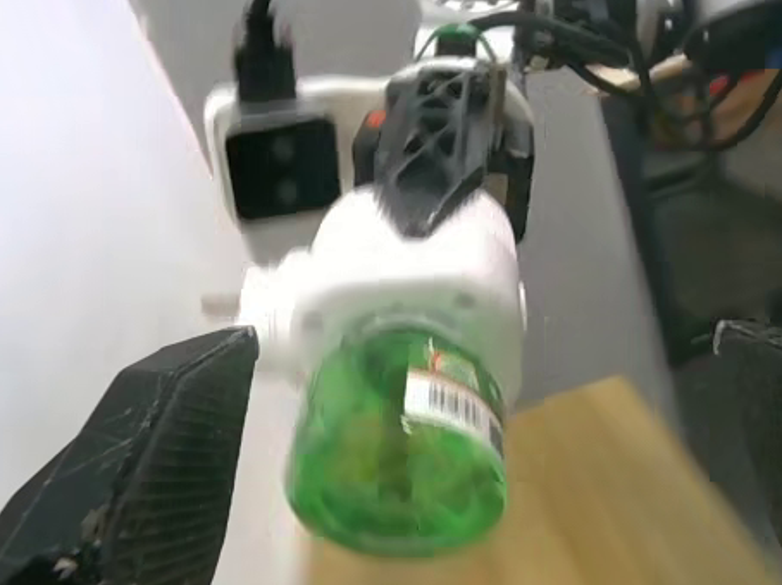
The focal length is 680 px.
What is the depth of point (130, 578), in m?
0.061
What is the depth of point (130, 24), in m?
0.643
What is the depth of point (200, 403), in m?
0.078
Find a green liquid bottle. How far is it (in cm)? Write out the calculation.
Position in the image: (397, 474)
Endpoints: (397, 329), (397, 554)
Apparent size = 554 - 329 = 225 px
Physical size: about 4.3 cm
Distance from the camera = focal length * physical size / apparent size = 680 * 4.3 / 225 = 13.0 cm
